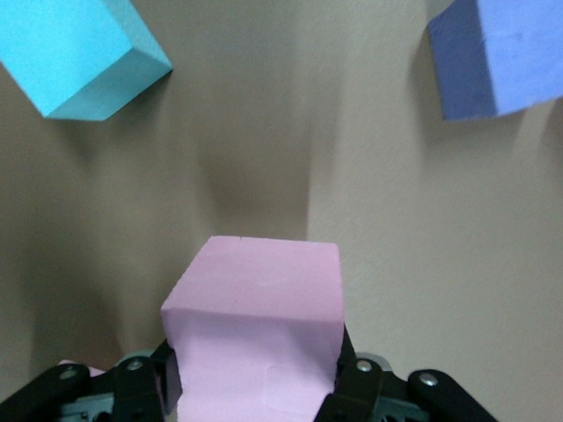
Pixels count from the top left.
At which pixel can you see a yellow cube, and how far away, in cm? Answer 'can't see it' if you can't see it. can't see it
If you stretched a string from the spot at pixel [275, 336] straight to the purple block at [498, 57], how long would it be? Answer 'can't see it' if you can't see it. 16.3 cm
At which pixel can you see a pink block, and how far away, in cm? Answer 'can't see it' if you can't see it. [255, 324], 11.6 cm
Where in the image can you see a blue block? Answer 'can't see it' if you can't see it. [76, 52]
